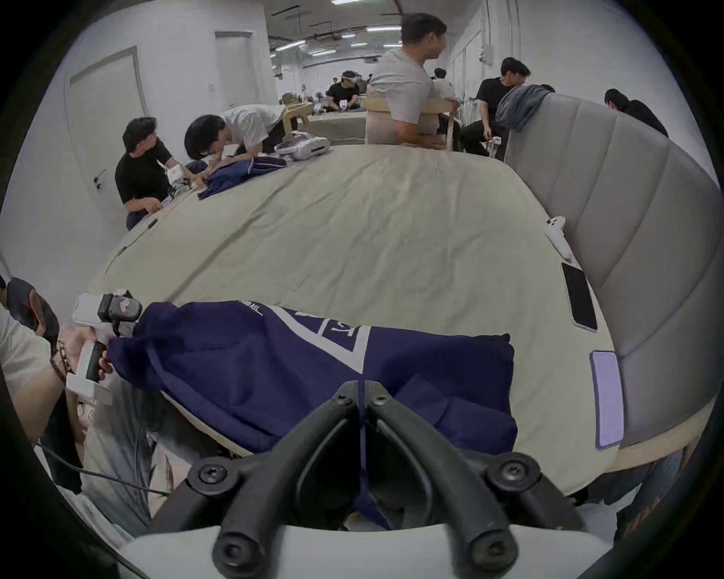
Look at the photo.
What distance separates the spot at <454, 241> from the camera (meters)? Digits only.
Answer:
0.381
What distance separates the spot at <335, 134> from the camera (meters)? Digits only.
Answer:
1.696
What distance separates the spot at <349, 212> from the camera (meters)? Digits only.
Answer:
0.467
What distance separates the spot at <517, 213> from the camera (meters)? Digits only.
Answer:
0.445
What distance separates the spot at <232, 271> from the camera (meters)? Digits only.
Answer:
0.379
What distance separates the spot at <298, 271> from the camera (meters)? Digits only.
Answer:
0.361
